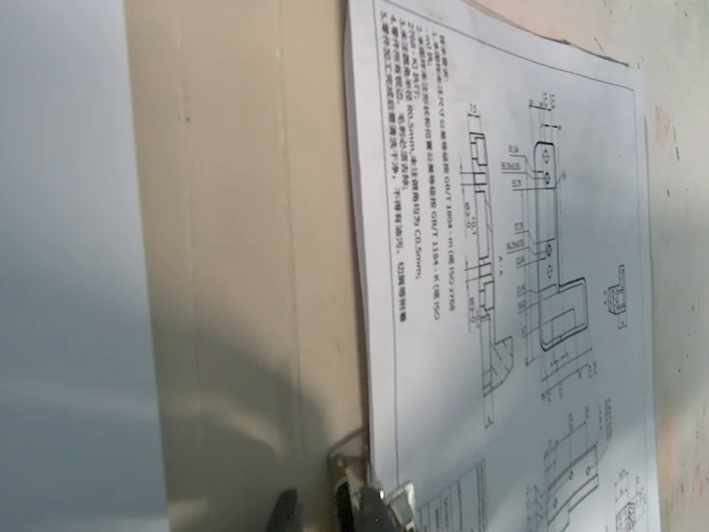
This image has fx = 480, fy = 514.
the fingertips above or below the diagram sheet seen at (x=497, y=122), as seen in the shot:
below
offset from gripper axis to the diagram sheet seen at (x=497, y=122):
right 5.8 centimetres and up 4.7 centimetres
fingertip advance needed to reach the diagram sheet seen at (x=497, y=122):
9.1 centimetres
